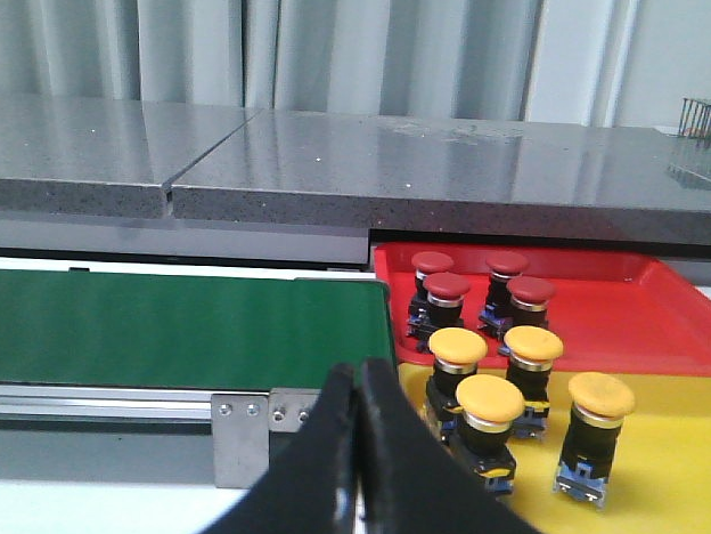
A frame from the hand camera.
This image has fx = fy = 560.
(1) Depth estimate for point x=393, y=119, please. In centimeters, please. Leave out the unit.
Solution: 113.2
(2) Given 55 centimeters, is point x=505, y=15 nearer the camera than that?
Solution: No.
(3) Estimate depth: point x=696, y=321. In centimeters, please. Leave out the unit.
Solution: 54.4
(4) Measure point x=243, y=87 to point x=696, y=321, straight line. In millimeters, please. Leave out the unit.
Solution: 957
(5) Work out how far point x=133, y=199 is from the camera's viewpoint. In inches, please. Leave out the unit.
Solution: 24.0
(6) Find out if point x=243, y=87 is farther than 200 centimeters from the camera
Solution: No.
